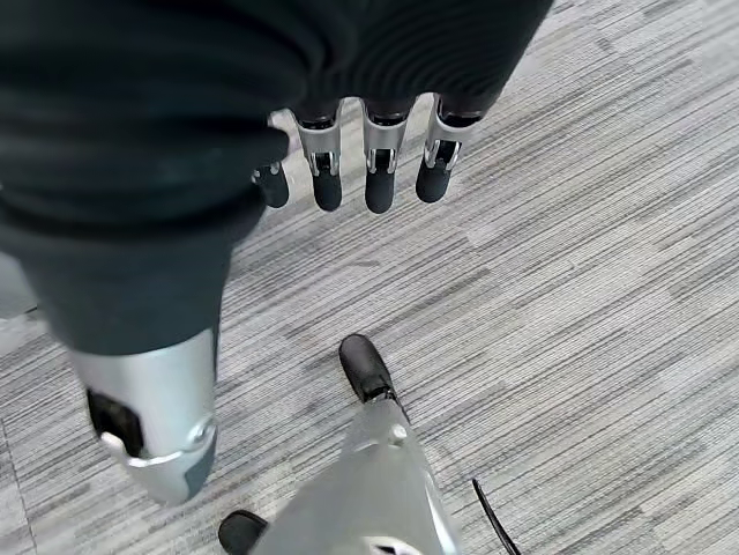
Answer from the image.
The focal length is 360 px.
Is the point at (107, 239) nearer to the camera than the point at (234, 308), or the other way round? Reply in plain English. Measured from the camera, the closer of the point at (234, 308) and the point at (107, 239) is the point at (107, 239).
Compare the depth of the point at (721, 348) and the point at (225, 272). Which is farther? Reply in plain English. Comparing how far the point at (721, 348) and the point at (225, 272) are from the camera, the farther is the point at (721, 348).
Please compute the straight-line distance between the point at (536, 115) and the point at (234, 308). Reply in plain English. The point at (536, 115) and the point at (234, 308) sit about 63.7 cm from each other.
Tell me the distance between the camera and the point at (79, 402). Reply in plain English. The camera depth at the point at (79, 402) is 61.3 cm.
